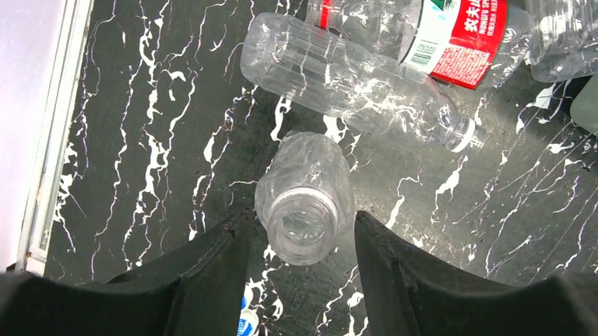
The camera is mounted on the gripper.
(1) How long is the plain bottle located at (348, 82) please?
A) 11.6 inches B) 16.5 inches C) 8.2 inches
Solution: C
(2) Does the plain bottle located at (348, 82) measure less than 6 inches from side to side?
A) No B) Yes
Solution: B
